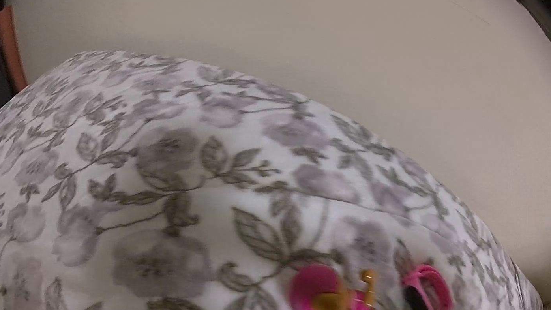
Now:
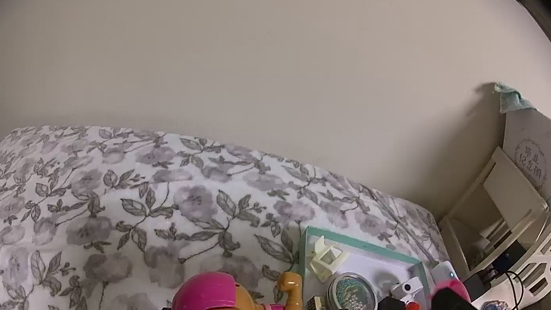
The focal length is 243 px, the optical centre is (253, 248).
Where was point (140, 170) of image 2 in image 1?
[270, 155]
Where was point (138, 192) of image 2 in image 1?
[268, 202]
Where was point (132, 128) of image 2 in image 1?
[254, 76]
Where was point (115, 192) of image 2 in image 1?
[223, 189]
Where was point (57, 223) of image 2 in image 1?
[100, 228]
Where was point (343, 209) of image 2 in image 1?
[499, 296]
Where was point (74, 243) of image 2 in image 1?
[127, 287]
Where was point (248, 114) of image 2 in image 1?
[435, 120]
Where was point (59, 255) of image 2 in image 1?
[97, 309]
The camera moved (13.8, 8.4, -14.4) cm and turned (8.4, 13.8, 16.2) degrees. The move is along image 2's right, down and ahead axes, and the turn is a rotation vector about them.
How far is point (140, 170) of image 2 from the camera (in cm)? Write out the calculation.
Match in image 1: (270, 155)
Lens distortion: too large to triangulate
Depth ≈ 37.5 cm
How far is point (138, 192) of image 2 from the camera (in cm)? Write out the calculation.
Match in image 1: (268, 202)
Lens distortion: too large to triangulate
Depth ≈ 34.4 cm
